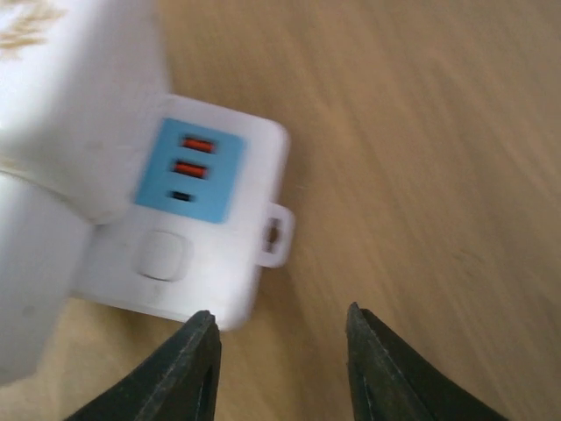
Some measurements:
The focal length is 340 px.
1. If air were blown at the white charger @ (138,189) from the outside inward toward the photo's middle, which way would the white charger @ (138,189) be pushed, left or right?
right
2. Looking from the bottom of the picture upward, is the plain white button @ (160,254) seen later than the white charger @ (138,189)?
no
